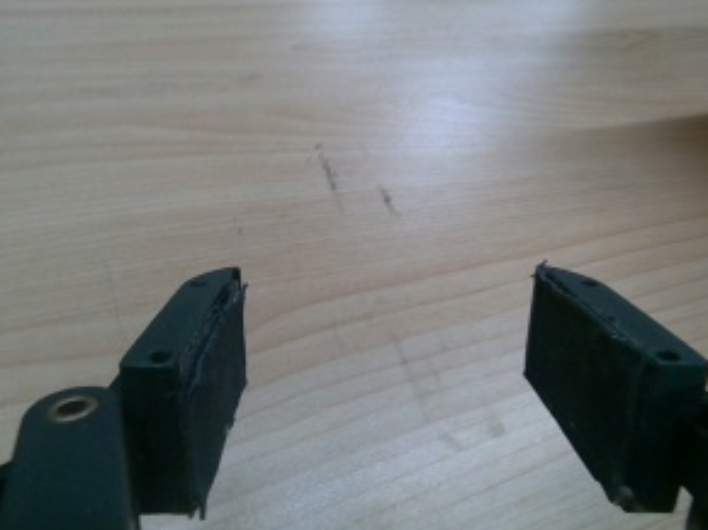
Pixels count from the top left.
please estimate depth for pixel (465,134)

260 mm

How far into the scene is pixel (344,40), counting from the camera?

299 mm

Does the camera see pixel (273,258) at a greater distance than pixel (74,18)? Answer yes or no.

no

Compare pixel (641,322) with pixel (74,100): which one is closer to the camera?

pixel (641,322)

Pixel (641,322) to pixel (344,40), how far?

262 mm

